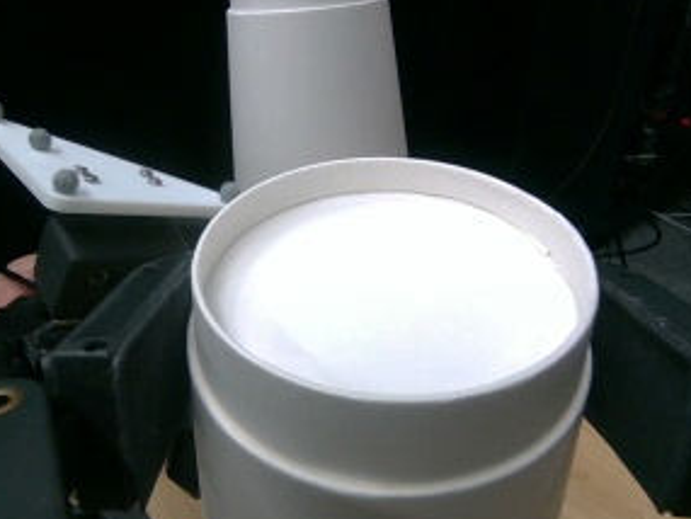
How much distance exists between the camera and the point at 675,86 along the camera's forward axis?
185.1 centimetres

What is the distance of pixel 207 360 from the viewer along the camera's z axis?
0.074 meters

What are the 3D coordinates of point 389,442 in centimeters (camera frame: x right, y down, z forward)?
(0.5, 2.2, 6.3)

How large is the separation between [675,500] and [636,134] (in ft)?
6.546

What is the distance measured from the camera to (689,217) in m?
1.984

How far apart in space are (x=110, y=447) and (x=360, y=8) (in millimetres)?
183

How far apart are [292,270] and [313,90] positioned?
0.132m

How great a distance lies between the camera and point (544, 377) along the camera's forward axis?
0.219 feet

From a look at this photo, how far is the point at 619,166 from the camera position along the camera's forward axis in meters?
1.596

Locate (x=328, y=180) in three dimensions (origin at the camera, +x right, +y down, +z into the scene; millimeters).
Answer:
(-4, -16, 108)

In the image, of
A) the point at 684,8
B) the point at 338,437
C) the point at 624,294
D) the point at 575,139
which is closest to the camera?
the point at 338,437

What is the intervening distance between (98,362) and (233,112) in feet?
0.578

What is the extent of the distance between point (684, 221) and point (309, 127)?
7.101 ft

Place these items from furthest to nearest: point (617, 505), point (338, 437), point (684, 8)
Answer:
point (684, 8), point (617, 505), point (338, 437)

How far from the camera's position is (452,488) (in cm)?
6.6

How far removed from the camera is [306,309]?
8.2 centimetres

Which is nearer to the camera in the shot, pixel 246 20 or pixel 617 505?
pixel 246 20

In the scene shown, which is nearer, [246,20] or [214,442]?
[214,442]

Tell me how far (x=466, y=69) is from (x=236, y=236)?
1632 millimetres

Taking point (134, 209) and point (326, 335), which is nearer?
point (326, 335)

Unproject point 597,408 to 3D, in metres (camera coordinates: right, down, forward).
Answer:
(0.044, 0.026, 0.092)

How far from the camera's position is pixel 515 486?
0.231 feet

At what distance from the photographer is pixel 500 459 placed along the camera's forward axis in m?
0.069
